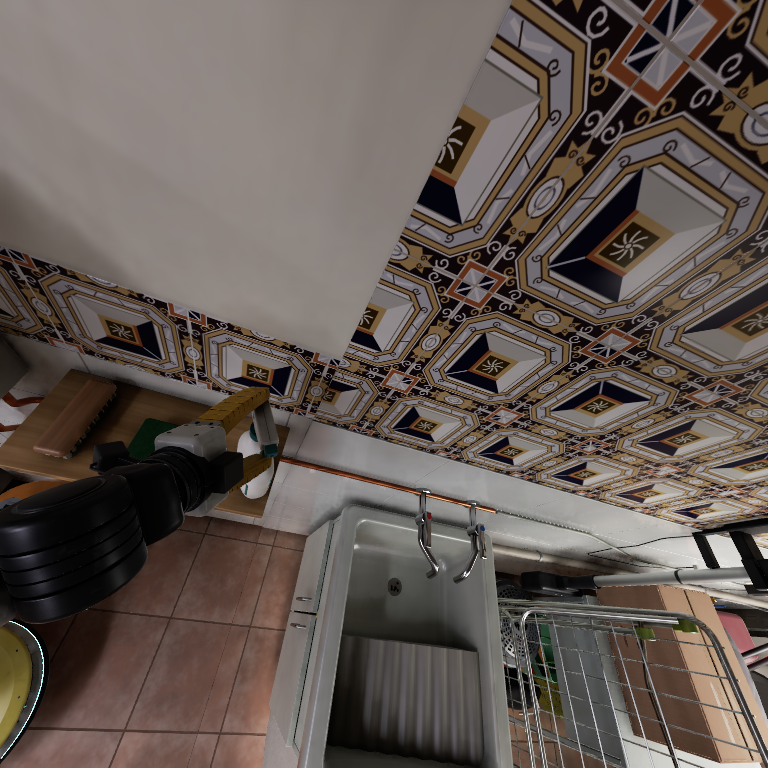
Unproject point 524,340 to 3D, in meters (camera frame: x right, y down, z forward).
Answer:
(0.202, -0.062, 0.453)

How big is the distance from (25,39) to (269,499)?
1.257 m

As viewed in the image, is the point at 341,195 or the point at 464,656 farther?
the point at 464,656

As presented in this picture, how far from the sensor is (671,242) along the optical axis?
32.6 cm

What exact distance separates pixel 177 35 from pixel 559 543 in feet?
5.571

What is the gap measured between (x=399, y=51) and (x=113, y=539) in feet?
1.344

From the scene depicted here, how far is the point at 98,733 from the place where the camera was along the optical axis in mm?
1149

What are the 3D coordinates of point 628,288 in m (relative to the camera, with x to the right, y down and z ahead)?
(0.288, -0.113, 0.372)

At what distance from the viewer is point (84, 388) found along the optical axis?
23.05 inches

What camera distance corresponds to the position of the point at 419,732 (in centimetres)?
91.3

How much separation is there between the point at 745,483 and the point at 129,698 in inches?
83.76

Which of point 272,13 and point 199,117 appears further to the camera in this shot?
point 199,117

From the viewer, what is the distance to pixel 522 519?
106.9 cm

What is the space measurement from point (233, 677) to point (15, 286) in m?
1.662

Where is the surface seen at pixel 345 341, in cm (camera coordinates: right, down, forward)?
(-6.0, -6.7, 49.5)

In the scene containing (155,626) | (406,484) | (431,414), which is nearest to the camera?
(431,414)

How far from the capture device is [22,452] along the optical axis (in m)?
0.533

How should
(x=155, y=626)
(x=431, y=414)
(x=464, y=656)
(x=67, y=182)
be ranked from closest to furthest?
(x=67, y=182)
(x=431, y=414)
(x=464, y=656)
(x=155, y=626)

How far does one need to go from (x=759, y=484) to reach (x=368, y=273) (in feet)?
3.361

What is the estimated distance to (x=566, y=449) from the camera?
0.694 meters

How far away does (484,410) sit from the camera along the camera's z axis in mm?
607

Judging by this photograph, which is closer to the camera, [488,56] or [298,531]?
[488,56]

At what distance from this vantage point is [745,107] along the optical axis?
0.243 m
